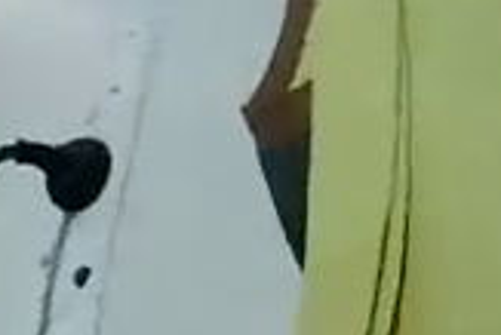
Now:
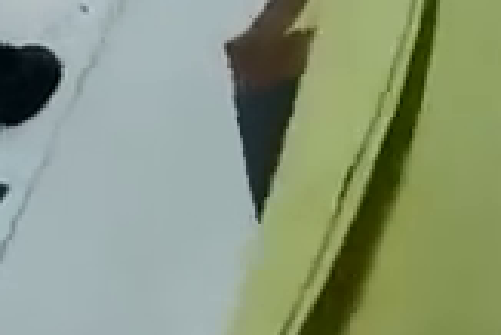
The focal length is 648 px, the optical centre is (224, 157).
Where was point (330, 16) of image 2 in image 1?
[324, 66]
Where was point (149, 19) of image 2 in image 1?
[174, 93]
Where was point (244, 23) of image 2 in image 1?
[253, 85]
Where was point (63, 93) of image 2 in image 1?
[116, 174]
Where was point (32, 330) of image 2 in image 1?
out of view
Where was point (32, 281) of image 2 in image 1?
out of view
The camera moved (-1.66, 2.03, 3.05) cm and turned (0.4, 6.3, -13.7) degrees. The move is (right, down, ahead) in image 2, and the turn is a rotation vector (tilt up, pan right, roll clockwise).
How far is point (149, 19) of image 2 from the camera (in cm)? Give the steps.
In image 1: (174, 93)
Lens distortion: small
Corrected for the turn = (174, 93) rotated by (-0.4, -6.3, 13.7) degrees = (119, 78)
Shift in y = 78 − 19 = 59 px
Pixels from centre = 78 − 157 = -79 px
Depth = (focal length × move down − pixels from centre × move ahead) / shift = (648 × 2.03 − (-79) × 3.05) / 59 = (1315.44 − (-240.95)) / 59 = 1556.39 / 59 = 26.4 cm
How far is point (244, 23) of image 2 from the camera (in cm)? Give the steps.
In image 1: (253, 85)
Lens distortion: small
Corrected for the turn = (253, 85) rotated by (-0.4, -6.3, 13.7) degrees = (198, 90)
Shift in y = 90 − 23 = 67 px
Pixels from centre = 90 − 157 = -67 px
Depth = (focal length × move down − pixels from centre × move ahead) / shift = (648 × 2.03 − (-67) × 3.05) / 67 = (1315.44 − (-204.35)) / 67 = 1519.79 / 67 = 22.7 cm
